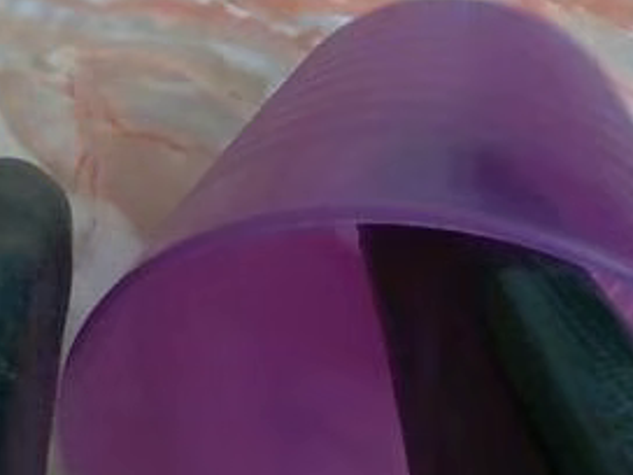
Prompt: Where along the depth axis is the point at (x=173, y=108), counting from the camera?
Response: roughly 7.4 inches

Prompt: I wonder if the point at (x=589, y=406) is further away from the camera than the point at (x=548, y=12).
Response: no

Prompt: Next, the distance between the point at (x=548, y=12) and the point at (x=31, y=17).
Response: roughly 4.7 inches

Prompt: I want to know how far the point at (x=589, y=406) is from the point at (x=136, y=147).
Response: roughly 5.1 inches

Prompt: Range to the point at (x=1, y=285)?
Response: roughly 2.7 inches

